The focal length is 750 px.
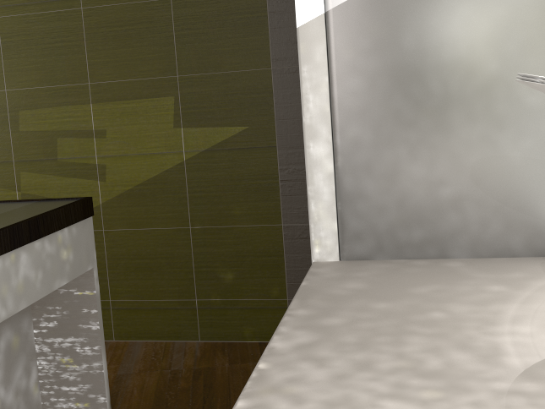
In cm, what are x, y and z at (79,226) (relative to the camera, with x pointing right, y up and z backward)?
(-52, -6, -199)

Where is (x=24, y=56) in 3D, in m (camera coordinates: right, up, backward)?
(-1.41, 0.84, -4.18)

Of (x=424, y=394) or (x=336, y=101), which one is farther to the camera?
(x=336, y=101)

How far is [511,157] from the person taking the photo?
1.25 meters

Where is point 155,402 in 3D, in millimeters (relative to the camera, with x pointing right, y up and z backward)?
(-542, -912, -3462)

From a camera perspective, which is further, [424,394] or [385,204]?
[385,204]

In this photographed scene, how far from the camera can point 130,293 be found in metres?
4.29

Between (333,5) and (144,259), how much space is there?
317cm

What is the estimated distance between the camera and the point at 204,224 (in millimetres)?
4145

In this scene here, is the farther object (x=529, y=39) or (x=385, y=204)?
(x=385, y=204)

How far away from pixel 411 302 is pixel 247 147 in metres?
3.02

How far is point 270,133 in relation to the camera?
399cm

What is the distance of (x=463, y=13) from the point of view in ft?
4.02

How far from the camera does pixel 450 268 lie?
1.23 m

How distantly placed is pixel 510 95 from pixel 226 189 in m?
2.93

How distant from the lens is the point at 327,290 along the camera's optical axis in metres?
1.15

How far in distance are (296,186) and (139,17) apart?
4.11ft

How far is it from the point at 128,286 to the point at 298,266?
1003 millimetres

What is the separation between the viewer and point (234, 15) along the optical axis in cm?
393

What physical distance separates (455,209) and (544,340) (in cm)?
42

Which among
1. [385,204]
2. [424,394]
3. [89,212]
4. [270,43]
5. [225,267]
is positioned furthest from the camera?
[225,267]

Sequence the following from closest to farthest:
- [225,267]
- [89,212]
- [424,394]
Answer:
[424,394] → [89,212] → [225,267]

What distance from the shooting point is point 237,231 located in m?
4.11
